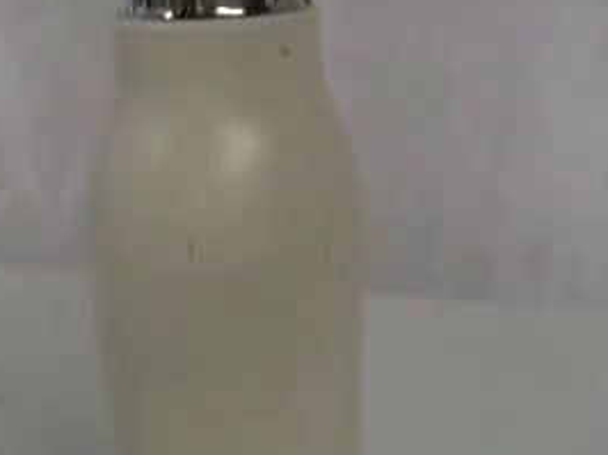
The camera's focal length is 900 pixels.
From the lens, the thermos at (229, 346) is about 18.8 centimeters away.
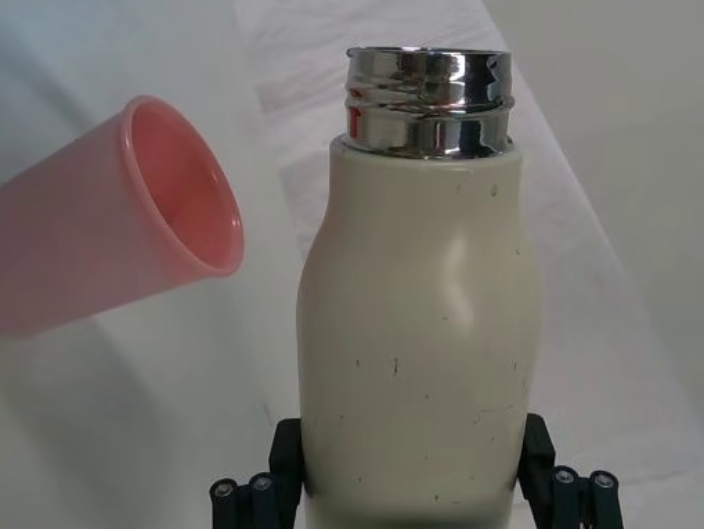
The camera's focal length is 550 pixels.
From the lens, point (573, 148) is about 71.9 centimeters away.
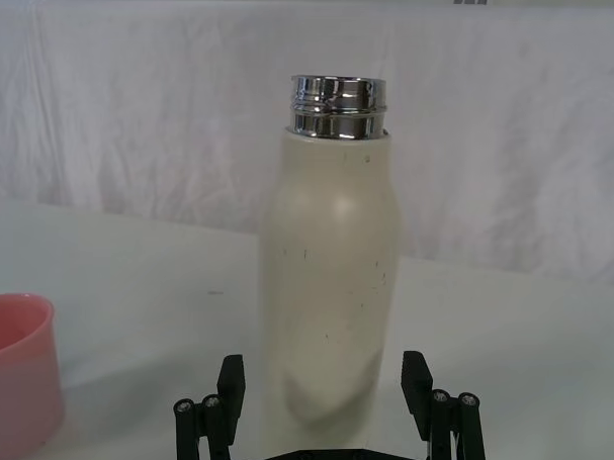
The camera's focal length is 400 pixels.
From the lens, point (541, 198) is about 52.2 centimeters away.
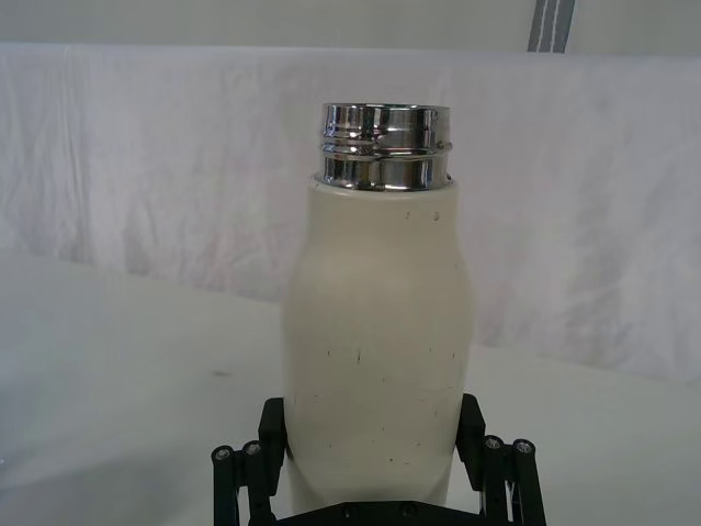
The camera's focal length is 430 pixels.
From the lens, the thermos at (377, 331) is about 12.3 centimeters away.
